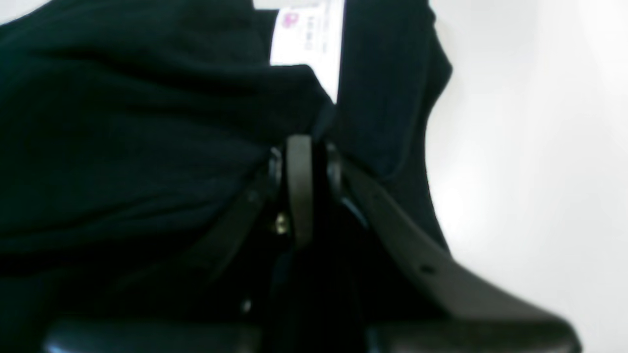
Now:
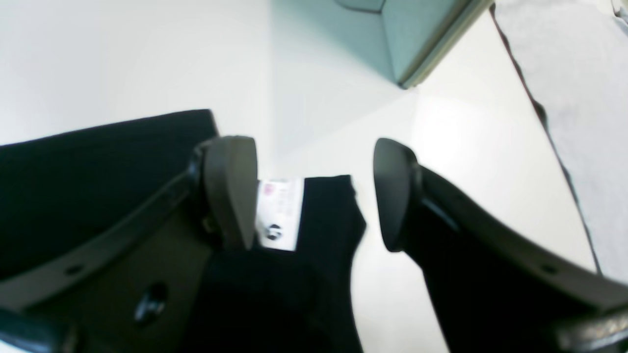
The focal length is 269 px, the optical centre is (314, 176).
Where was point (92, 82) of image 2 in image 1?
out of view
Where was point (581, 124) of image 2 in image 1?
out of view
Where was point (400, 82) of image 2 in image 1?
out of view
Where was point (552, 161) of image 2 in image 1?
out of view
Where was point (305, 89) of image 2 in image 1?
out of view
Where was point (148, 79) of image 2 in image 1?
out of view
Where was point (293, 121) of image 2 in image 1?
out of view
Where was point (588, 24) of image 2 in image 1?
out of view
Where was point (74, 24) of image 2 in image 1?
out of view
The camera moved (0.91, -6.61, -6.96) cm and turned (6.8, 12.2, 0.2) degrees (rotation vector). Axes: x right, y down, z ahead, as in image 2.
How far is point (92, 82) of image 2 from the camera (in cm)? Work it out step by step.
Match in image 1: out of view, so can't triangulate
Depth by eye ≈ 20.3 cm
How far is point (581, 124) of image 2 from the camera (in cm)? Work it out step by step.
Match in image 1: out of view, so can't triangulate
Depth by eye ≈ 32.9 cm
